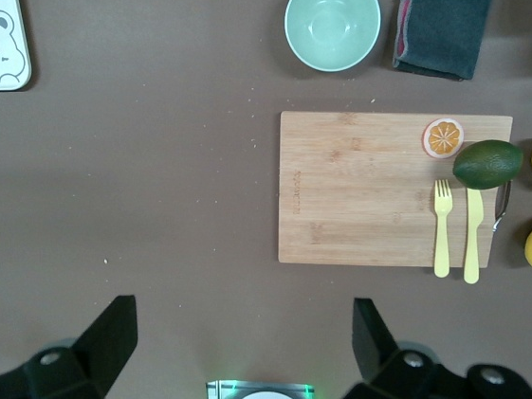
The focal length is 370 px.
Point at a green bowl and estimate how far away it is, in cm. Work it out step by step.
Location: (333, 19)
Endpoints: (284, 20), (380, 20)
Apparent span = 380 - 284 = 96 px
Real span ≈ 12.0 cm
Distance from the camera = focal length · real span / apparent span = 370 · 12.0 / 96 = 46.2 cm
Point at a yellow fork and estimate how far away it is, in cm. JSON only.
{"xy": [443, 229], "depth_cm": 55.5}
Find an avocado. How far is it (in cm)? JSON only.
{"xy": [487, 164], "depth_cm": 47.2}
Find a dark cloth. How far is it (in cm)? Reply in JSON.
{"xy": [447, 15], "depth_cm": 48.0}
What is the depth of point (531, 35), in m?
0.500
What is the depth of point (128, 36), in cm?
52.8
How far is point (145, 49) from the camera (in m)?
0.531
